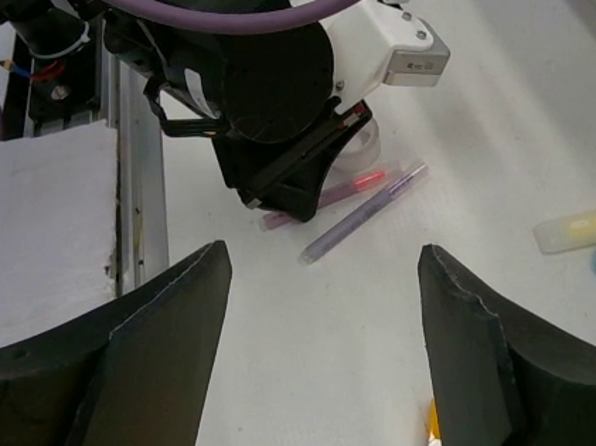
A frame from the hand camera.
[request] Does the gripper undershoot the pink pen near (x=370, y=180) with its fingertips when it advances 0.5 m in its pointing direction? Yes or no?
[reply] no
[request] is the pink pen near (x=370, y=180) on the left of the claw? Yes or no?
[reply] no
